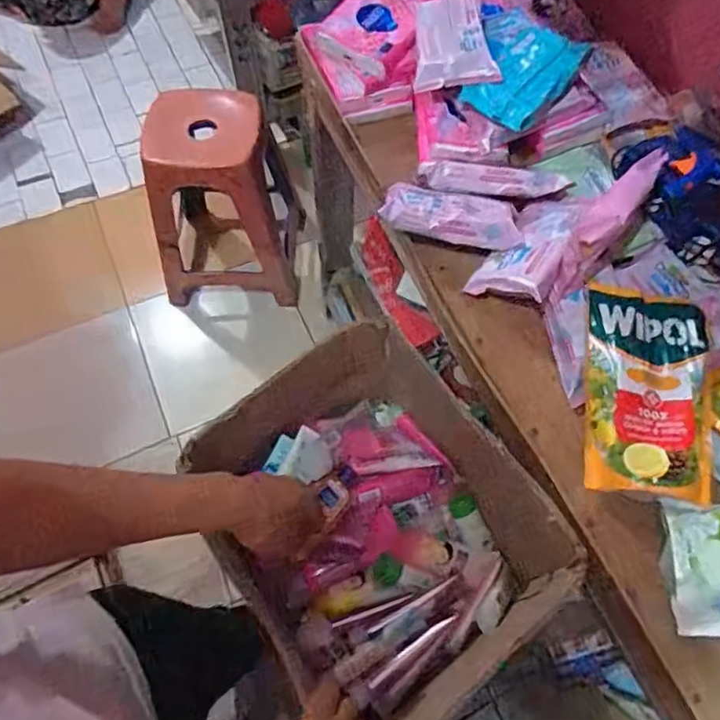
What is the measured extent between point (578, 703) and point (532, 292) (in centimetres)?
92.1

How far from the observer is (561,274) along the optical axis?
2.105 ft

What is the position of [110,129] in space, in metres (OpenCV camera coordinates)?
(-0.742, -0.694, 1.804)

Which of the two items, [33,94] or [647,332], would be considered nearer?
[647,332]

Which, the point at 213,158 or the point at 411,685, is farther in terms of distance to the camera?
the point at 213,158

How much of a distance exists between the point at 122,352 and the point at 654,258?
1343 mm

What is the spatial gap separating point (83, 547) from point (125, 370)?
1224 millimetres

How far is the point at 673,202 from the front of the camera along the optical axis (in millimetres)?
718

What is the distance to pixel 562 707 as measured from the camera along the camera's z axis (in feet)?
3.83

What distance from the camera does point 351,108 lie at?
31.56 inches

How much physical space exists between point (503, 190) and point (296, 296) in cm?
92.4

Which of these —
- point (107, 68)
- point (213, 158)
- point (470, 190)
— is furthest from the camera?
point (107, 68)

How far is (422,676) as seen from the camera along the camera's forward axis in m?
0.76

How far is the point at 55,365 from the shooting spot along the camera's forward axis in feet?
5.22

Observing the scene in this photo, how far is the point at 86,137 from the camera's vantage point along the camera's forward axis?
181.5cm

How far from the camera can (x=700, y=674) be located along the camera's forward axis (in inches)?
21.23

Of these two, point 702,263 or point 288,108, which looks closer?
point 702,263

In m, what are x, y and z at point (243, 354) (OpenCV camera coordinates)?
(-0.305, -0.018, 1.621)

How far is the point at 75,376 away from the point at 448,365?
3.408ft

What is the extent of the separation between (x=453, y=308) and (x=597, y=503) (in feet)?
0.87

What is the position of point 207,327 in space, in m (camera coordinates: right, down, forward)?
(-0.395, -0.090, 1.599)

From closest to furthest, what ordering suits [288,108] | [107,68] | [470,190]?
[470,190]
[288,108]
[107,68]

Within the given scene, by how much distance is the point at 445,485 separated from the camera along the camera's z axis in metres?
0.89
